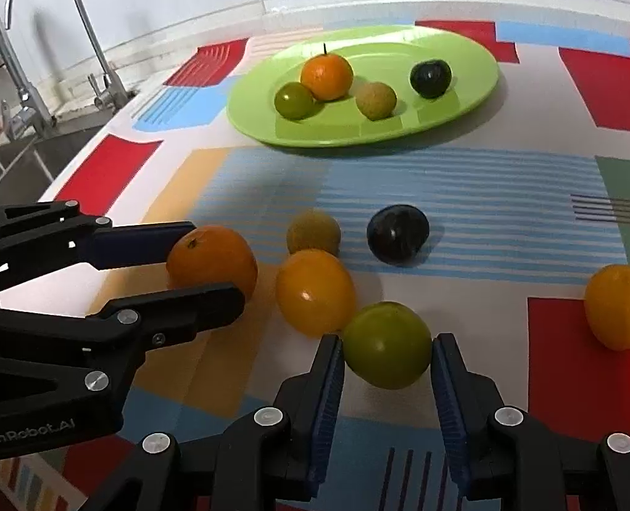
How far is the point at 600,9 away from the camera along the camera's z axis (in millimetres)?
250

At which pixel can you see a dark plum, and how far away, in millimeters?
(431, 78), 234 millimeters

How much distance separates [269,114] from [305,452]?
24.8cm

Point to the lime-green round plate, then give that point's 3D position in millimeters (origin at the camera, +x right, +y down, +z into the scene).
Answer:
[462,66], at (112, -152, 258)

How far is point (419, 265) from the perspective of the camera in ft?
0.552

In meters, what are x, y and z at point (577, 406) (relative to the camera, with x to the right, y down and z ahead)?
(0.095, 0.059, 0.108)

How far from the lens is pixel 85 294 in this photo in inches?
8.47

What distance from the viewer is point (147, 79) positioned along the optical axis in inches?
19.29

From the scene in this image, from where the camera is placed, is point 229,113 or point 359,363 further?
point 229,113

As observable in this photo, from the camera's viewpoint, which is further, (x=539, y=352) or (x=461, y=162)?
(x=461, y=162)

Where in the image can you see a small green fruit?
[294, 101]

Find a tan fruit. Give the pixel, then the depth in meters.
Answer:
(376, 101), 0.231 meters

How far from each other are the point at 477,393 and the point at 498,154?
6.70 inches

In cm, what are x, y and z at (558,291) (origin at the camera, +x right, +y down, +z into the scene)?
(10.4, 1.7, 14.0)

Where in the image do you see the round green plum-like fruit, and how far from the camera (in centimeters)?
(388,344), 11.0 centimeters

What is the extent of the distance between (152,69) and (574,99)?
55.6 centimetres

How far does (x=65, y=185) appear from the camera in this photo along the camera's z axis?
299 mm

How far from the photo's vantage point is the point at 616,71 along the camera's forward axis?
239mm

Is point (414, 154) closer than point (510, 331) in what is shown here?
No

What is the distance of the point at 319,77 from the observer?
0.258 metres

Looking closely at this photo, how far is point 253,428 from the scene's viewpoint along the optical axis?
0.249 feet

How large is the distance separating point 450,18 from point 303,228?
0.317 metres

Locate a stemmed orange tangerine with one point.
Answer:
(326, 78)
